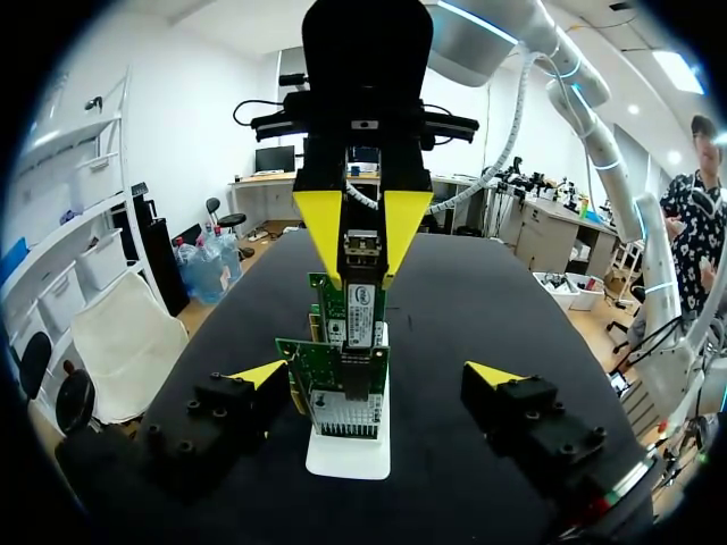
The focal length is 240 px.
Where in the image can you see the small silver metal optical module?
(360, 245)

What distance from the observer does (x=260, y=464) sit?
0.528ft

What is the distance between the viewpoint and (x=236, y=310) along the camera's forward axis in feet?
1.205

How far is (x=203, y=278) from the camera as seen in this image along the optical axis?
1460mm

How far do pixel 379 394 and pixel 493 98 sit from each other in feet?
11.250

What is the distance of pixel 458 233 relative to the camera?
260.1 centimetres

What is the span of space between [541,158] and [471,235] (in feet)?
5.240

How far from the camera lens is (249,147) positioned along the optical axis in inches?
97.28

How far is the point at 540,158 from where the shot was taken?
2.301 metres

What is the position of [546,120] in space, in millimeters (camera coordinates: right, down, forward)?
(2292, -2085, 2025)

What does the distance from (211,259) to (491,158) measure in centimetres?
318.7

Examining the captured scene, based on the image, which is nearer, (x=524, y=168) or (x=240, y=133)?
(x=240, y=133)

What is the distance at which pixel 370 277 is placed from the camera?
0.120 m

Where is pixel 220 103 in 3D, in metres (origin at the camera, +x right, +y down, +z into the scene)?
(-1.687, -1.911, 1.683)

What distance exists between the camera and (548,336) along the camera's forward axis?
12.85 inches

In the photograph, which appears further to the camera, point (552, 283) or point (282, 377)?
point (552, 283)

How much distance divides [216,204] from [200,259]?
0.888 m

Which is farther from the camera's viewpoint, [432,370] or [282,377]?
[432,370]
